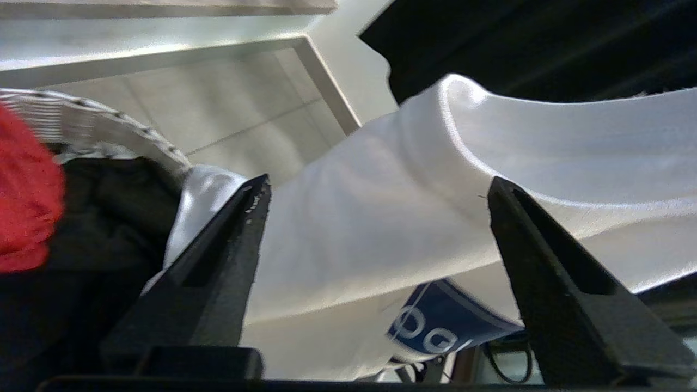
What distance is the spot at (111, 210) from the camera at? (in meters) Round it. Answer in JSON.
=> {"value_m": 0.45}
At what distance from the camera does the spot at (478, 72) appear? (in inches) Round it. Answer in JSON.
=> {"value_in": 26}
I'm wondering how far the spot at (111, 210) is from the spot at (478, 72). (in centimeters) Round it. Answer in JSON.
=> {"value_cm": 63}
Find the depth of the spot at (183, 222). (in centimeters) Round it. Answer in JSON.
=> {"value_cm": 45}
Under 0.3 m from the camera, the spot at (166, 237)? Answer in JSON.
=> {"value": false}
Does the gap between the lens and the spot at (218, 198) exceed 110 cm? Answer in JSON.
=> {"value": false}
